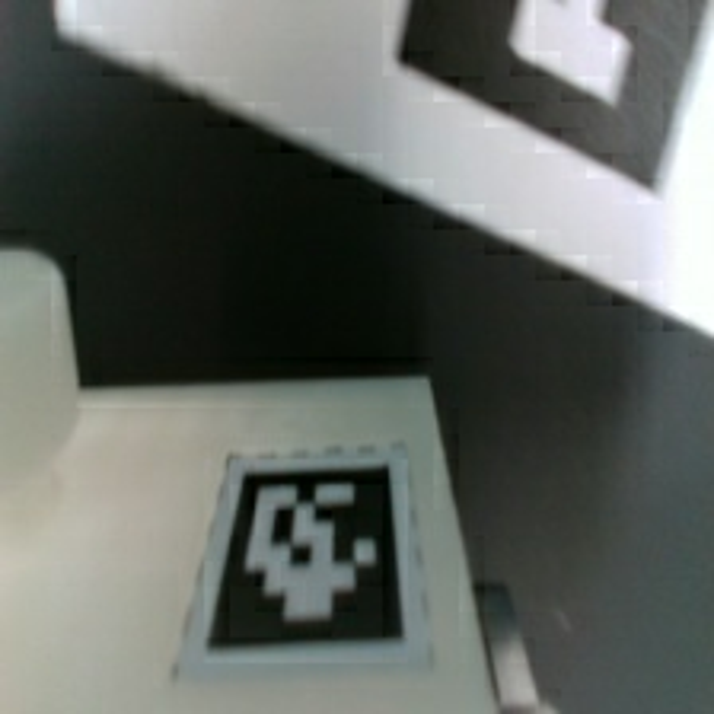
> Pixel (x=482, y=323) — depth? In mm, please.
96 millimetres
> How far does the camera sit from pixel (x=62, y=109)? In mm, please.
87 millimetres
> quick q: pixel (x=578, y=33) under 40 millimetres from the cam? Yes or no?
No
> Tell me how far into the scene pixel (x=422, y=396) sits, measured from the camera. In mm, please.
94 millimetres
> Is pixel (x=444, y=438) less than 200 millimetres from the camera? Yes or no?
Yes
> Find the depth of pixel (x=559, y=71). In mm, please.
88 millimetres
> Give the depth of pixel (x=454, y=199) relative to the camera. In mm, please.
91 millimetres
